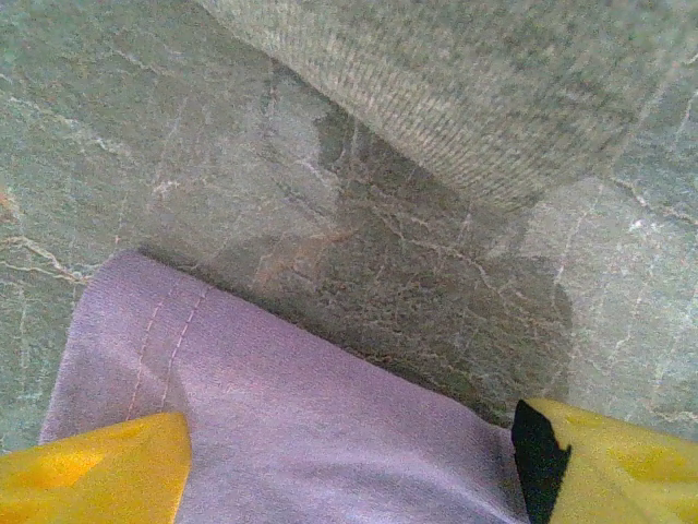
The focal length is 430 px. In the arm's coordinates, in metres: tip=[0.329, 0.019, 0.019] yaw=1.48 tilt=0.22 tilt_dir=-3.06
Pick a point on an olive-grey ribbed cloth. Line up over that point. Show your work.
Olive-grey ribbed cloth: pixel (491, 87)
Spot straight below the gripper: (349, 421)
Error right in the picture ≈ 0.016 m
Error up in the picture ≈ 0.062 m
Picture right, in the arm's axes = (cos(yaw), sin(yaw)) = (cos(1.48), sin(1.48)) = (0.091, 0.996)
Picture up, in the arm's axes = (-sin(yaw), cos(yaw)) = (-0.996, 0.091)
Move = error right · picture right + error up · picture up = 0.016 · (0.091, 0.996) + 0.062 · (-0.996, 0.091) = (-0.060, 0.022) m
New position = tip + move = (0.329, 0.019) + (-0.060, 0.022) = (0.269, 0.041) m
Length of the move = √((-0.060)² + 0.022²) = 0.064 m
Lined up before the move (within 0.02 m)? 0.064 ≥ 0.02, so no
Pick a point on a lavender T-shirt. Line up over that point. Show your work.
Lavender T-shirt: pixel (295, 416)
Spot straight below the gripper: (349, 421)
Error right in the picture ≈ -0.011 m
Error up in the picture ≈ 0.003 m
Picture right, in the arm's axes = (cos(yaw), sin(yaw)) = (cos(1.48), sin(1.48)) = (0.091, 0.996)
Picture up, in the arm's axes = (-sin(yaw), cos(yaw)) = (-0.996, 0.091)
Move = error right · picture right + error up · picture up = -0.011 · (0.091, 0.996) + 0.003 · (-0.996, 0.091) = (-0.004, -0.011) m
New position = tip + move = (0.329, 0.019) + (-0.004, -0.011) = (0.325, 0.008) m
Length of the move = √((-0.004)² + (-0.011)²) = 0.012 m
Lined up before the move (within 0.02 m)? 0.012 < 0.02, so yes
